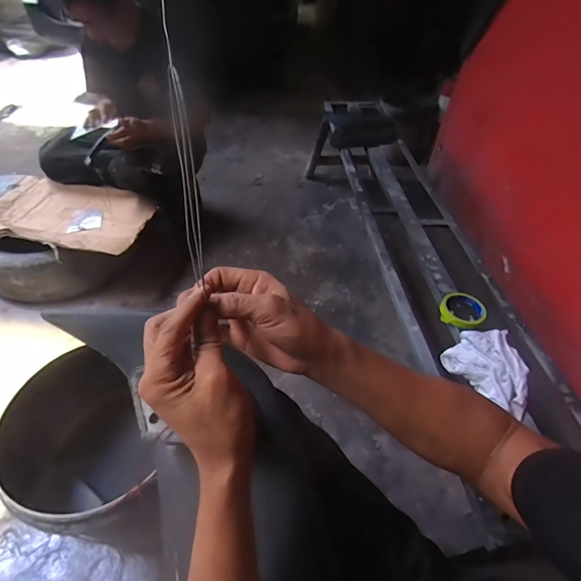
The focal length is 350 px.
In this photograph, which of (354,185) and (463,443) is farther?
(354,185)

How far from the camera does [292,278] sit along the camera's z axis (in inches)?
51.96

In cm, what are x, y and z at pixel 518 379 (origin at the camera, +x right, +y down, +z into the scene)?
(41.1, 16.1, 63.8)

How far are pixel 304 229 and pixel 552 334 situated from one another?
958mm

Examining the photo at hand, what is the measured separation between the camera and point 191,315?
0.283m

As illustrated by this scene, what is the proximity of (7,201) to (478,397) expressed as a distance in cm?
154.5

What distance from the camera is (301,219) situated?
1.644 meters

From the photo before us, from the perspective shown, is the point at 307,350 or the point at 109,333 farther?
the point at 109,333

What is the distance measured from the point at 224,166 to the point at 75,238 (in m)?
0.892

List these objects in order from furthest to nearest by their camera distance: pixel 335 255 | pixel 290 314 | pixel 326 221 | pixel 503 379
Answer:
1. pixel 326 221
2. pixel 335 255
3. pixel 503 379
4. pixel 290 314

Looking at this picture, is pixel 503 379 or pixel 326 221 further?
pixel 326 221

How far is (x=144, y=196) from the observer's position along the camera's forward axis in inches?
50.01

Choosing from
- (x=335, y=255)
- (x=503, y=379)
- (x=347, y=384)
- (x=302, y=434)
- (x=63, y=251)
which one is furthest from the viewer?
(x=335, y=255)

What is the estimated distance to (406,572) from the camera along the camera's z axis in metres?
0.444

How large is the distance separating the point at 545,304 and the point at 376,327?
49.8 cm

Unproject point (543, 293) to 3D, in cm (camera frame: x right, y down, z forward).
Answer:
(74.8, 1.0, 104.5)

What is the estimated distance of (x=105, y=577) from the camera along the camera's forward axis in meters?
0.710

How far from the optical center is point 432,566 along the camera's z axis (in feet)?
1.519

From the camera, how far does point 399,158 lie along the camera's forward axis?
149.1 cm

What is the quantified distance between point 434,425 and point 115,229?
116.0cm

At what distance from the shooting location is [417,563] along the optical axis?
45.9 centimetres

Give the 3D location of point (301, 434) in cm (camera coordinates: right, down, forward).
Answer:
(1.5, 19.8, 48.9)

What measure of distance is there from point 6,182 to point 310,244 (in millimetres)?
1232
